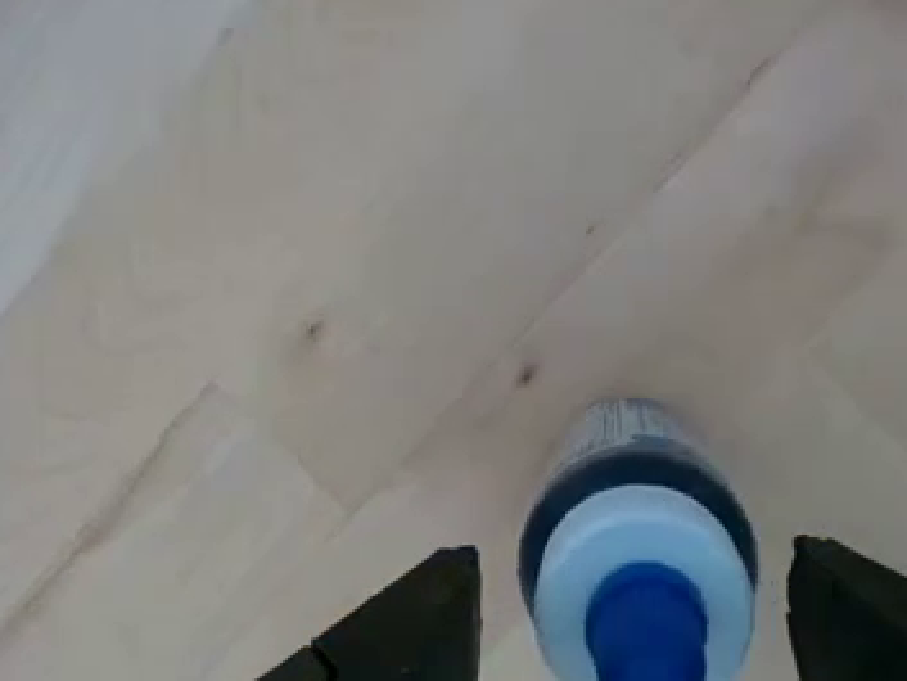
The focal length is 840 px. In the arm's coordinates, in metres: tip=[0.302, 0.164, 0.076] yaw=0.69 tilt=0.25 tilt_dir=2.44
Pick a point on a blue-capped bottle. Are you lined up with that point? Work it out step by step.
Blue-capped bottle: pixel (641, 571)
Where the gripper would land: (628, 561)
Error right in the picture ≈ 0.001 m
Error up in the picture ≈ 0.002 m
Picture right, in the arm's axes = (cos(yaw), sin(yaw)) = (cos(0.69), sin(0.69)) = (0.771, 0.637)
Picture up, in the arm's axes = (-sin(yaw), cos(yaw)) = (-0.637, 0.771)
Move = error right · picture right + error up · picture up = 0.001 · (0.771, 0.637) + 0.002 · (-0.637, 0.771) = (-0.001, 0.002) m
Target = tip + move = (0.302, 0.164) + (-0.001, 0.002) = (0.301, 0.166) m
Length of the move = √((-0.001)² + 0.002²) = 0.002 m
Lined up (within 0.02 m)? 0.002 < 0.02, so yes
